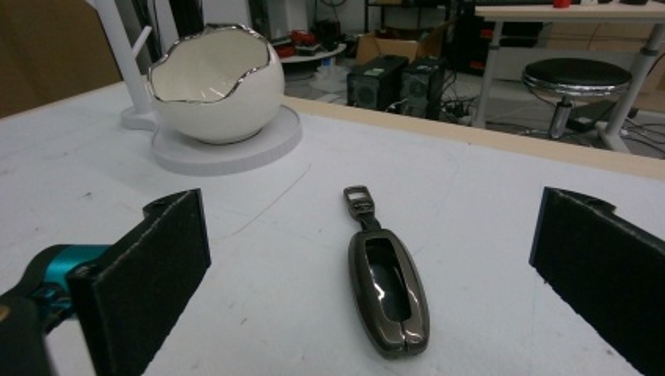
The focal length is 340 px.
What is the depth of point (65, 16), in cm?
147.2
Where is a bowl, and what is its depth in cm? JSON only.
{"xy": [215, 79], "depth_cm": 39.6}
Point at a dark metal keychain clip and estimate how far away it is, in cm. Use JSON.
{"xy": [389, 293], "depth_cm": 19.7}
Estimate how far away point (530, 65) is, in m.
1.219
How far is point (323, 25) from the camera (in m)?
3.052
